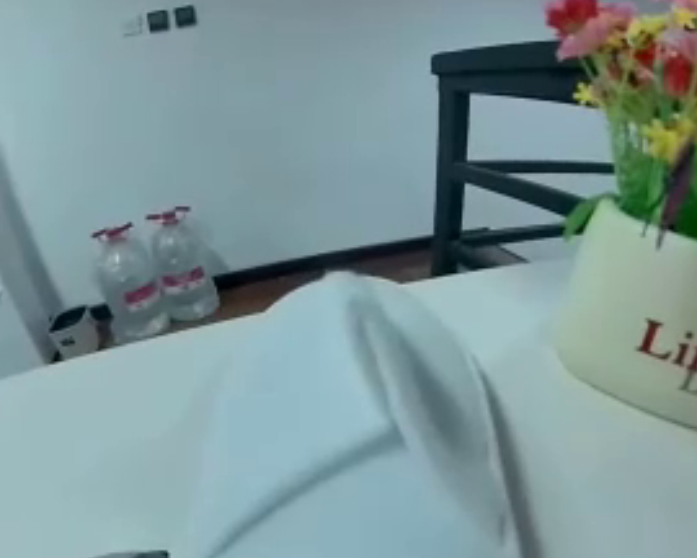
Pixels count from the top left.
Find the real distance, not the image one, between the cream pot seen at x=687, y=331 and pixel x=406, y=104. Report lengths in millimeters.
2335 mm

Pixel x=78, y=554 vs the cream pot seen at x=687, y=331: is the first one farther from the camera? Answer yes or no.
no

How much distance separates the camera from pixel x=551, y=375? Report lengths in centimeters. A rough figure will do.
19 cm

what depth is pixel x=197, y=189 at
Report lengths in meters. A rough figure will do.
2.02 m

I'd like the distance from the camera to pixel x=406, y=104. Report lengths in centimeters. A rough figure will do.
223 cm

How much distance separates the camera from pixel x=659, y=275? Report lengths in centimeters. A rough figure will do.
15 cm

